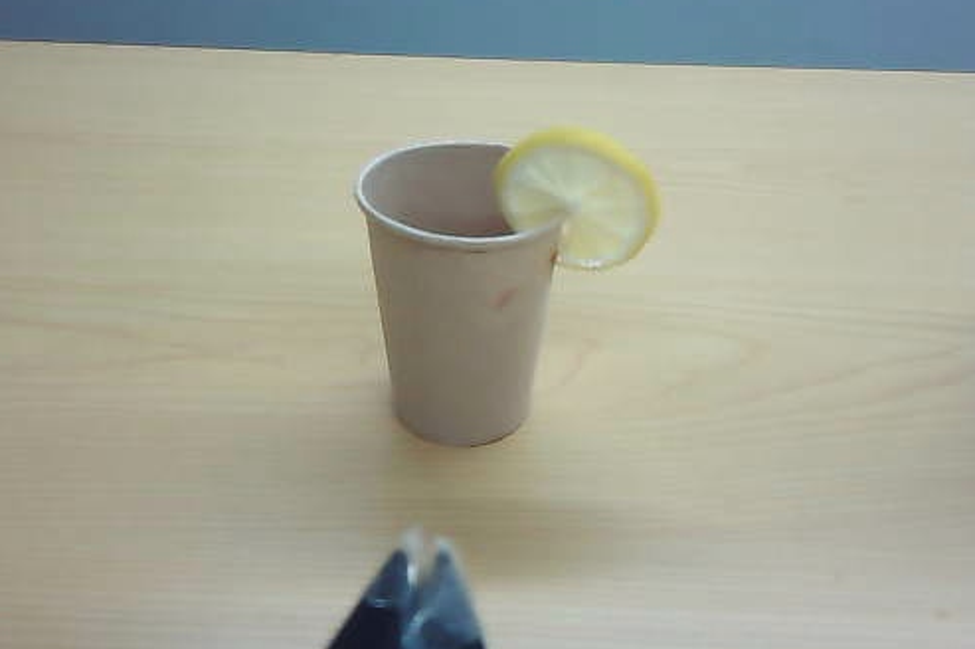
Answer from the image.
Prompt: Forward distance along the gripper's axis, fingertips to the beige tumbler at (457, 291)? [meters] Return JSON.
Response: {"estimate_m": 0.176}

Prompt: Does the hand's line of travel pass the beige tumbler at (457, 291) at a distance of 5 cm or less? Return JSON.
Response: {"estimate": false}

